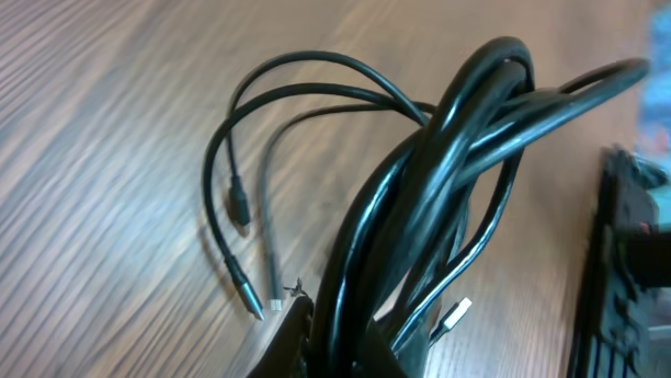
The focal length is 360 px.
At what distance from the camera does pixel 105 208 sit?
0.732ft

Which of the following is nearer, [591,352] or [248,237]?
[248,237]

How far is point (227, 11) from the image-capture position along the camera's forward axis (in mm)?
291

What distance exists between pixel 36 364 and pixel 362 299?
0.21 meters

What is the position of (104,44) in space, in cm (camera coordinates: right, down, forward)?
(-16.1, -10.1, 24.7)

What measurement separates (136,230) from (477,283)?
0.28 meters

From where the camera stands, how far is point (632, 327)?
350mm

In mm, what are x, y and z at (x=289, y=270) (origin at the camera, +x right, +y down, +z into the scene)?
(-33, 59, 260)

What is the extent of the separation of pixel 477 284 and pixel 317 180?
17.7 centimetres

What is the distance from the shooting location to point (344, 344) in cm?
7.9

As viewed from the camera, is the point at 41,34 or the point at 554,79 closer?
the point at 41,34

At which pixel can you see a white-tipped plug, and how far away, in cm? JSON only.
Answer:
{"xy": [457, 314], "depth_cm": 30.8}

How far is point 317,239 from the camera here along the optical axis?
27.4 centimetres

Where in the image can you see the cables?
[445, 135]

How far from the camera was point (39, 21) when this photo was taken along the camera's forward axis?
0.23 metres

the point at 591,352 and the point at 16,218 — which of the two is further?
the point at 591,352

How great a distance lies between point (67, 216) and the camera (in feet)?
0.70

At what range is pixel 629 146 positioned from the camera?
1.609 ft

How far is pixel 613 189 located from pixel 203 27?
475 millimetres
